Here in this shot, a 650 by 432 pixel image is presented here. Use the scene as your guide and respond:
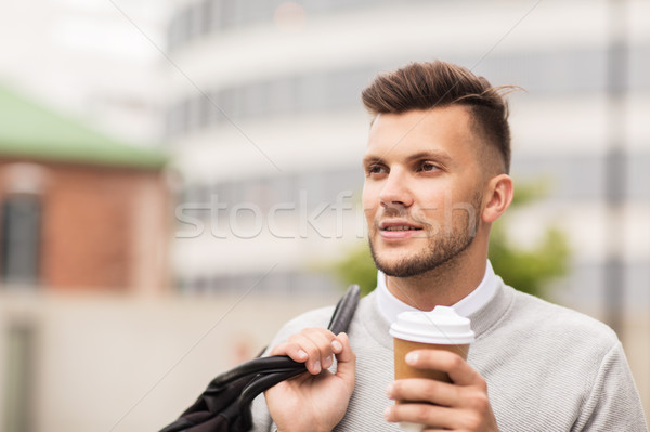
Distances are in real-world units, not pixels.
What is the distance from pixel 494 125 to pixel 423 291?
63cm

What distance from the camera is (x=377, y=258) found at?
2.30 metres

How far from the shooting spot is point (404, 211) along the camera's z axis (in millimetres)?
2273

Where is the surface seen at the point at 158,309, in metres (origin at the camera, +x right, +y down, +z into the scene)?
(-3.10, 1.74, 13.52)

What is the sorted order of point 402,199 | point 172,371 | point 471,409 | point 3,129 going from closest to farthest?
point 471,409 < point 402,199 < point 172,371 < point 3,129

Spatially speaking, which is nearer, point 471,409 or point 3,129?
point 471,409

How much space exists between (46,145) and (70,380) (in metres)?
10.7

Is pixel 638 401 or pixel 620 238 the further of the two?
pixel 620 238

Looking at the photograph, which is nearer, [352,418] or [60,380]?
[352,418]

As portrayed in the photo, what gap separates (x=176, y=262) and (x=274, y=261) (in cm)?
558

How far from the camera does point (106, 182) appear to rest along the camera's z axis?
23906mm

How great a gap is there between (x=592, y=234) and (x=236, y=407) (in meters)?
27.6

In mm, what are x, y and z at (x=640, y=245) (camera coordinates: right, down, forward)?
(11763, 1090, 27047)

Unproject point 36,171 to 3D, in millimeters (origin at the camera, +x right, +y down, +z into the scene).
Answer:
(-8990, -1383, 22609)

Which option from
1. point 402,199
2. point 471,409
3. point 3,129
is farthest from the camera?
point 3,129

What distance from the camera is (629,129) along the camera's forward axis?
27.3 m

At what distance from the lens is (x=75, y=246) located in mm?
23109

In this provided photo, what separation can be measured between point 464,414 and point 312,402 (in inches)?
23.0

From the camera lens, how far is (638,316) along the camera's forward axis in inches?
451

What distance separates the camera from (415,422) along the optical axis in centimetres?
176

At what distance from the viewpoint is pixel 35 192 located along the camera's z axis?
22578 mm

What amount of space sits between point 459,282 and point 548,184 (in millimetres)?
12256

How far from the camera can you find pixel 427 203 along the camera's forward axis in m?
2.27
